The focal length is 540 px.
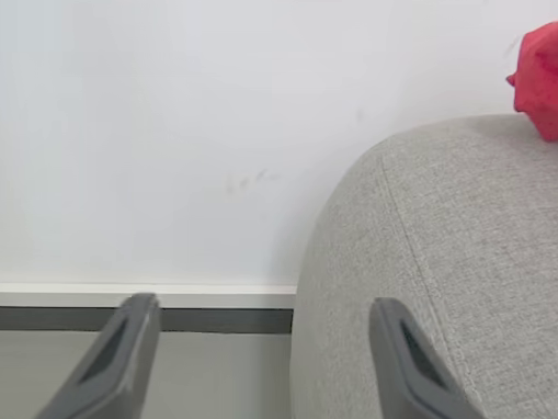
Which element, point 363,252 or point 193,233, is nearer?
point 363,252

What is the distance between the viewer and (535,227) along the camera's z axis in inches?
9.50

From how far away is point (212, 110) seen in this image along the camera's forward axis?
1.626 ft

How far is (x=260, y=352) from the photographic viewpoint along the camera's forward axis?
61.7 centimetres

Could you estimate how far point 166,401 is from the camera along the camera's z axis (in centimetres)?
54.8

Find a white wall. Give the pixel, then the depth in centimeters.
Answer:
(10,61), 46.6 centimeters

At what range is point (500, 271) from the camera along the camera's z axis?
0.741 feet

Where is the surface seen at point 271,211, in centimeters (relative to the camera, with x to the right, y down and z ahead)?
(-0.9, 0.2, 55.3)

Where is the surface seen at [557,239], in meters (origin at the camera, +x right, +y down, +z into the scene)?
(0.120, 0.013, 0.232)

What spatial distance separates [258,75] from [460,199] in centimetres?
25.8

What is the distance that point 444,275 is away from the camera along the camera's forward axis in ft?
0.78

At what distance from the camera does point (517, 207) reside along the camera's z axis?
256 millimetres

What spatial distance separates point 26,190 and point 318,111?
294 mm

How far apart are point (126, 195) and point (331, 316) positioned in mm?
314

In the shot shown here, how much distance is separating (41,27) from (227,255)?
27.2 centimetres

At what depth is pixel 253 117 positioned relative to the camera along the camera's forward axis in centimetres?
50.0

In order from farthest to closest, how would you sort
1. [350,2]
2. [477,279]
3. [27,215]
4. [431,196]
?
[27,215] → [350,2] → [431,196] → [477,279]

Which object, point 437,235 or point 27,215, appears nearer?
point 437,235
